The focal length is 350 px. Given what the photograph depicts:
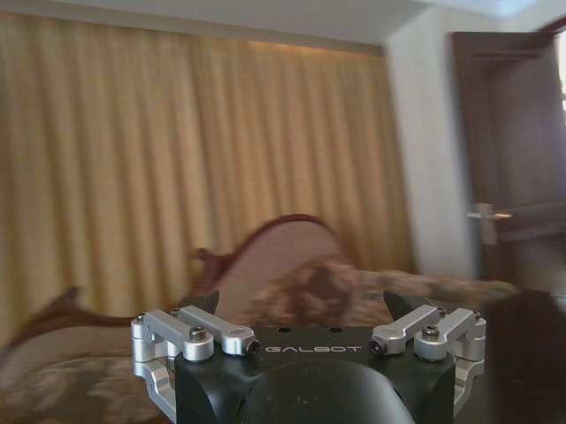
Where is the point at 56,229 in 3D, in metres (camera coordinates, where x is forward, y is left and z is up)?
(1.558, 1.029, -0.058)

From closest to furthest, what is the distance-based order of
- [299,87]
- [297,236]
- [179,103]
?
[297,236]
[179,103]
[299,87]

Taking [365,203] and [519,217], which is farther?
[365,203]

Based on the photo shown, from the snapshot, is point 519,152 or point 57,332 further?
point 519,152

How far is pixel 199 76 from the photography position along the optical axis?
189.0 centimetres

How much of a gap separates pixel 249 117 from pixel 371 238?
1.08 metres

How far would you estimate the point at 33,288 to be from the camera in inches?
59.21

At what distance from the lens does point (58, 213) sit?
1.57 meters

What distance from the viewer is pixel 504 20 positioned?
1.99 meters

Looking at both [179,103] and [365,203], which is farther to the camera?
[365,203]

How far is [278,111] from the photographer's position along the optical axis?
2084mm

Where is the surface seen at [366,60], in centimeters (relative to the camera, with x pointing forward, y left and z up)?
(236.3, -55.9, 106.3)

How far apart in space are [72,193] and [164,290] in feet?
2.04

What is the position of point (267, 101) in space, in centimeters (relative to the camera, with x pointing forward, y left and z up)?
(206.1, 10.0, 68.3)

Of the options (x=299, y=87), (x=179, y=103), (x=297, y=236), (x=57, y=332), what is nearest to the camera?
(x=57, y=332)

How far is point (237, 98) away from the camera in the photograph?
6.525 feet

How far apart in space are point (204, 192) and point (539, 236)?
68.63 inches

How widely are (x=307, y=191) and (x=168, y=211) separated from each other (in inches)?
32.30

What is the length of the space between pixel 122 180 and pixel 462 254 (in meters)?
1.74

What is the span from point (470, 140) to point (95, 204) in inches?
71.93

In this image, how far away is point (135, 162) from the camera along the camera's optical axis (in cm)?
172.7

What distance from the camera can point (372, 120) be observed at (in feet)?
7.70

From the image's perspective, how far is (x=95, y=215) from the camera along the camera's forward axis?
1.64m
